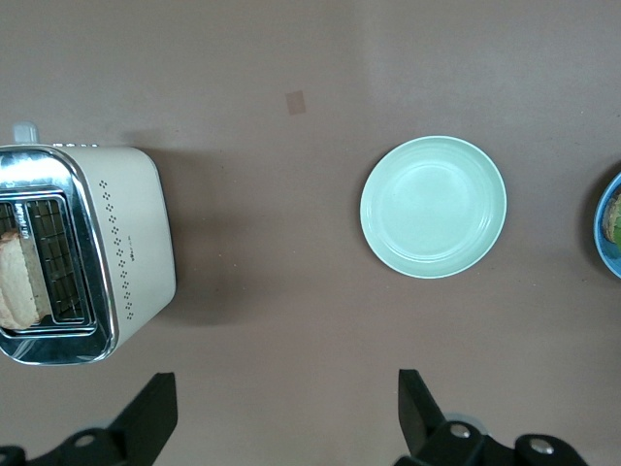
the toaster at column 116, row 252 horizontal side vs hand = left
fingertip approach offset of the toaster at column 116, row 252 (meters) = 0.264
